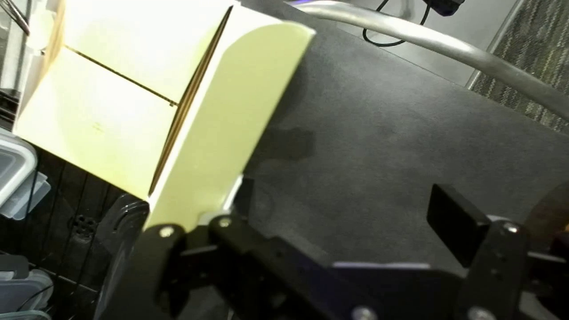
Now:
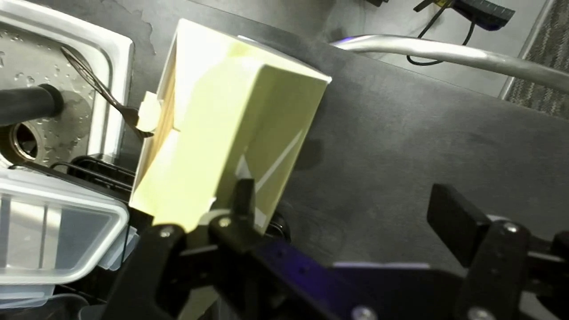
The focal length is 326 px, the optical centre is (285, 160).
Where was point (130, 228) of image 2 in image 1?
[39, 175]
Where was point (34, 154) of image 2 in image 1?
out of view
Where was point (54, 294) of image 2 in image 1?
out of view
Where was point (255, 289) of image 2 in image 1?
on the gripper
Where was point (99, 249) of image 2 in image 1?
[0, 194]
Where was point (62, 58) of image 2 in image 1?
out of view
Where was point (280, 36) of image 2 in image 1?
out of view
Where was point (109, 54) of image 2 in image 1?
out of view
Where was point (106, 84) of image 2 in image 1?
[22, 12]
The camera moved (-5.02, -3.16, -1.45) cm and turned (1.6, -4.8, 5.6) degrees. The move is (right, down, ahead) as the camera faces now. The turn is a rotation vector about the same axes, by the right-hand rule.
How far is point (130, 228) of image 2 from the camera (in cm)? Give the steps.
Match in image 1: (39, 175)
Lens distortion: small
Without the rotation = (39, 175) rotated by (-1.6, 4.8, -5.6) degrees = (82, 204)
Parallax in x = 82 − 130 = -48 px
Pixels from centre = 82 − 285 = -203 px
Depth = (focal length × move right − pixels from centre × move ahead) / parallax = (326 × (-5.02) − (-203) × (-1.45)) / (-48) = (-1636.52 − 294.35) / (-48) = -1930.87 / (-48) = 40.2 cm
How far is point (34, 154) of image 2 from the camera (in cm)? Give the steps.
Match in image 1: out of view, so can't triangulate
Depth by eye ≈ 62.2 cm
